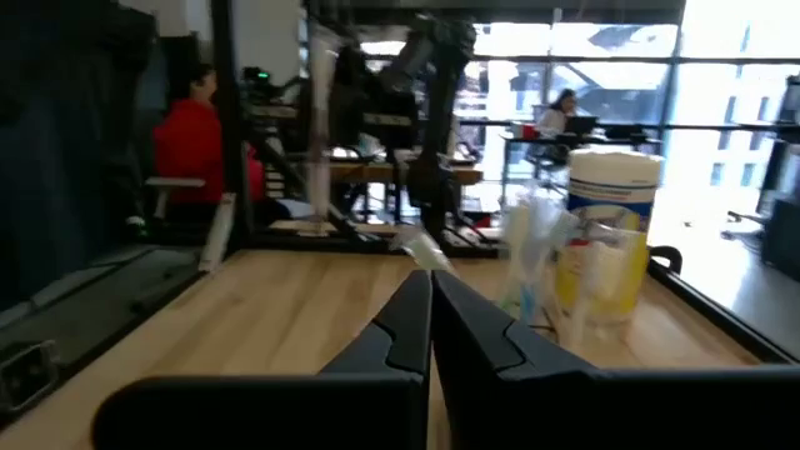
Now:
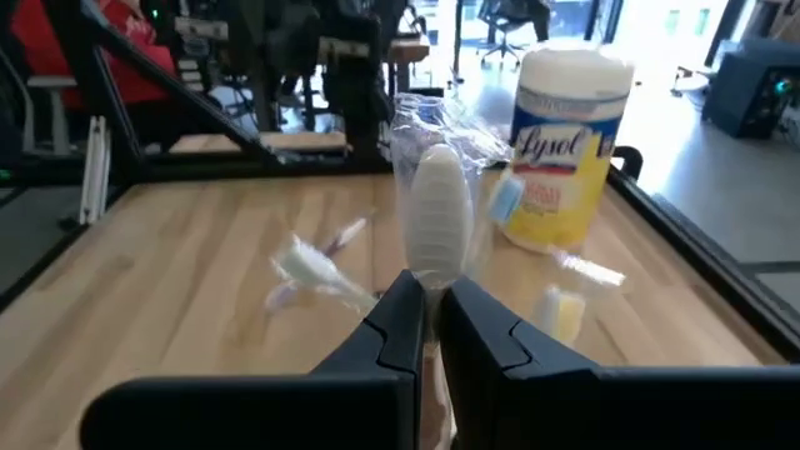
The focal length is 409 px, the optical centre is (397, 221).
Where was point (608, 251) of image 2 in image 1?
[656, 326]
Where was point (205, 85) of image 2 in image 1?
[284, 193]
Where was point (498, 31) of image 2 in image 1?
[542, 171]
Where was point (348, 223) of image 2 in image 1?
hidden
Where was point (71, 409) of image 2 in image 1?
hidden
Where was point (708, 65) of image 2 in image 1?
[758, 212]
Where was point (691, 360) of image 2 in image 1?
hidden
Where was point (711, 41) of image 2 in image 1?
[759, 193]
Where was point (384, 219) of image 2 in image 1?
hidden
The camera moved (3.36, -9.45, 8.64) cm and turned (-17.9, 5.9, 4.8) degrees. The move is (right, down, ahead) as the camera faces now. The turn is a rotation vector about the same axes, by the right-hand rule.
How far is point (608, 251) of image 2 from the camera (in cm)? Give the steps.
Match in image 1: (656, 326)
Lens distortion: small
Corrected for the turn = (656, 326) rotated by (17.9, -5.9, -4.8) degrees = (598, 175)
Disparity in y = 175 - 251 = -76 px
Pixels from centre = 175 - 221 = -46 px
Depth = (focal length · move down - pixels from centre · move ahead) / disparity = (409 · (-9.45) - (-46) · 8.64) / (-76) = (-3865.05 - (-397.44)) / (-76) = -3467.61 / (-76) = 45.6 cm
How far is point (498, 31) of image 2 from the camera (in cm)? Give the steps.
Match in image 1: (542, 171)
Lens distortion: small
Corrected for the turn = (542, 171) rotated by (17.9, -5.9, -4.8) degrees = (497, 24)
Disparity in y = 24 - 31 = -7 px, too small to triangulate
Depth by eye ≈ 365.6 cm
